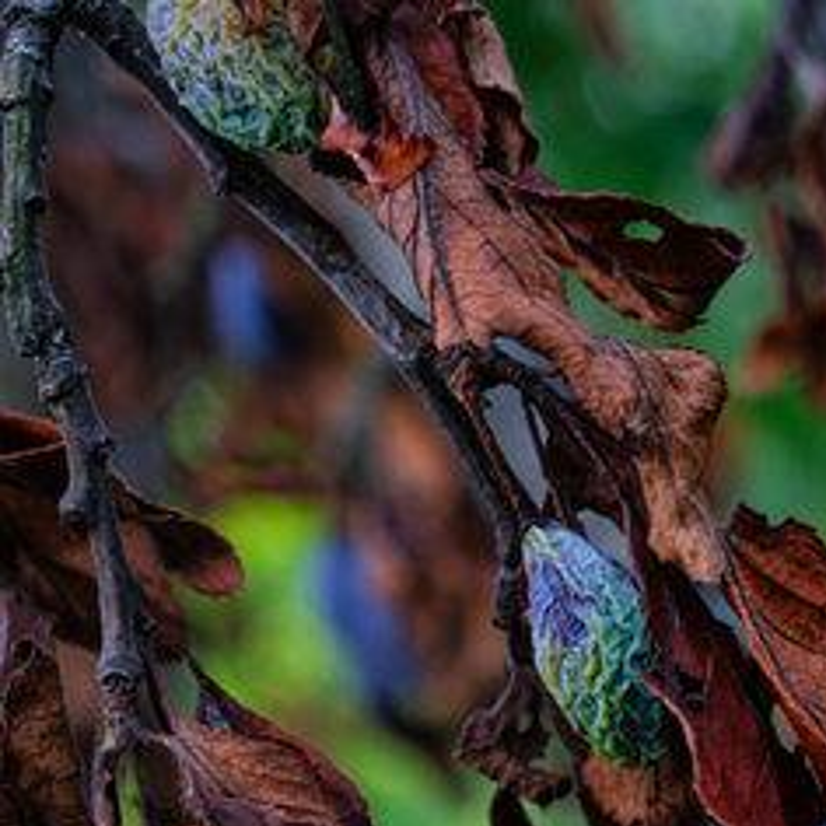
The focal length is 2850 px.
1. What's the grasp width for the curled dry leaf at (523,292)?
0.029m
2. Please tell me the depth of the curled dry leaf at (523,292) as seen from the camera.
0.313m
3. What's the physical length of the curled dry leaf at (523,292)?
0.069m
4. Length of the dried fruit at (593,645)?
0.029m
